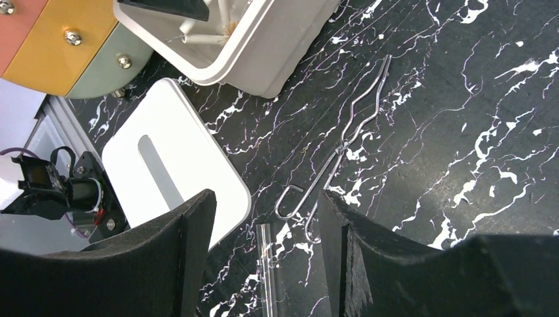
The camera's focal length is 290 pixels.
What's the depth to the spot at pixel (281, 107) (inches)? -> 15.5 in from the camera.
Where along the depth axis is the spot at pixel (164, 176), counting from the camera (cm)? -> Depth: 45.8 cm.
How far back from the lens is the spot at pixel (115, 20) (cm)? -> Approximately 41.7 cm.
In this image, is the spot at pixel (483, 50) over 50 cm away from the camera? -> nope
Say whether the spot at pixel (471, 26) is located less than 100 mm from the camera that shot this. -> nope
